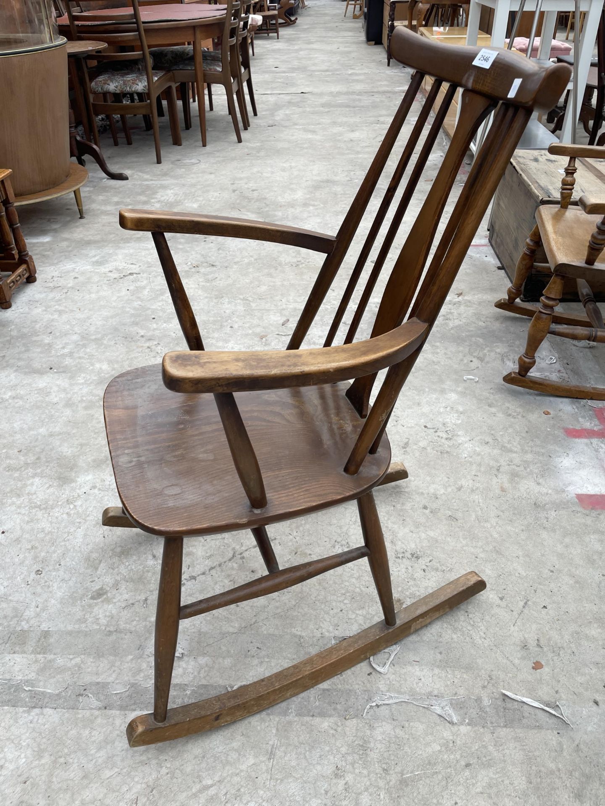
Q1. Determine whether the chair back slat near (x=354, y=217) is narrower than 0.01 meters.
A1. no

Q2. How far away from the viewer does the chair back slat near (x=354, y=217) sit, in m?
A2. Close to 1.44 meters.

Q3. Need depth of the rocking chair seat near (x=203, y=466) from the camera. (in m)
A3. Its depth is about 1.33 meters.

